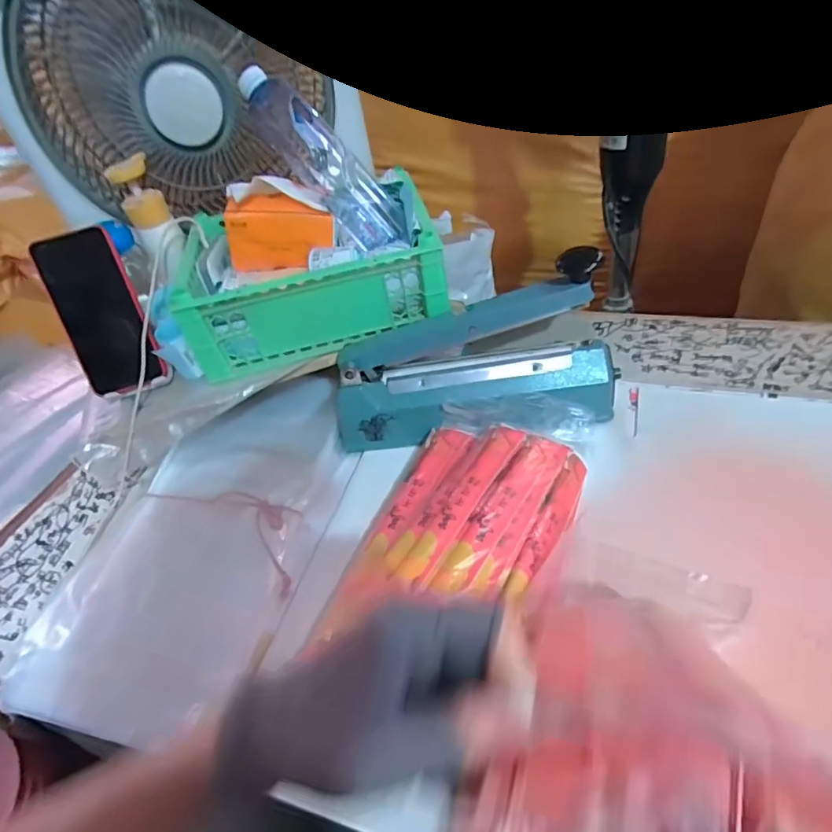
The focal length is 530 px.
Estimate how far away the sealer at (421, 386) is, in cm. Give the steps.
Edges: (337, 392), (612, 358)
True span ≈ 30.7 cm
Apparent span = √((612 − 337)² + (392 − 358)²) = 277 px
Distance = focal length × true span / apparent span = 530 × 30.7 / 277 = 58.7 cm
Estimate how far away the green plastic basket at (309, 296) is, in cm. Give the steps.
Edges: (170, 311), (442, 243)
True span ≈ 33.4 cm
Apparent span = √((442 − 170)² + (311 − 243)²) = 280 px
Distance = focal length × true span / apparent span = 530 × 33.4 / 280 = 63.2 cm
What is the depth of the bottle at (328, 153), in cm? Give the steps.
Edges: (244, 69), (396, 246)
True span ≈ 26.5 cm
Apparent span = √((396 − 244)² + (246 − 69)²) = 233 px
Distance = focal length × true span / apparent span = 530 × 26.5 / 233 = 60.3 cm
